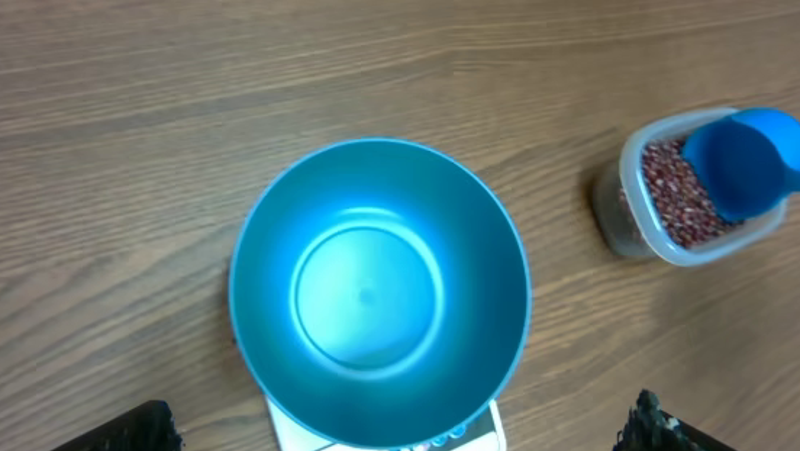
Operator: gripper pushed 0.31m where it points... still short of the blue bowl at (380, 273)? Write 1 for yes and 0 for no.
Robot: 0
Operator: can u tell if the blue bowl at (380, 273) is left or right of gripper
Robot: Should be left.
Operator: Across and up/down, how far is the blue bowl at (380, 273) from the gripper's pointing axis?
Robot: It's 0.019m left and 0.075m down in the gripper's frame.
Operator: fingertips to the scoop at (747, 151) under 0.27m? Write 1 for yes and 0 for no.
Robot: 0
